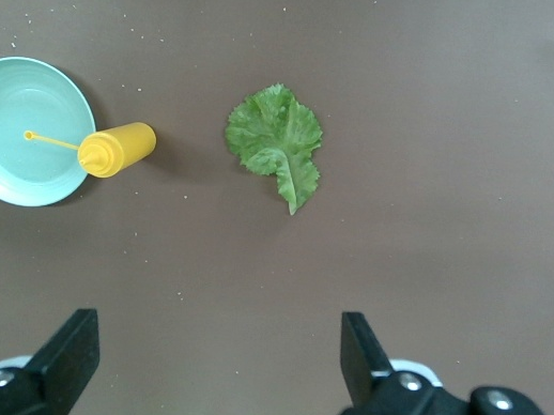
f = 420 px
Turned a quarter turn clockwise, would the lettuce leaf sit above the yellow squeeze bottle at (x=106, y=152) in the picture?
No.
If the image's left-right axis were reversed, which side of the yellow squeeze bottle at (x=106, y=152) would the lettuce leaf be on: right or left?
Left.
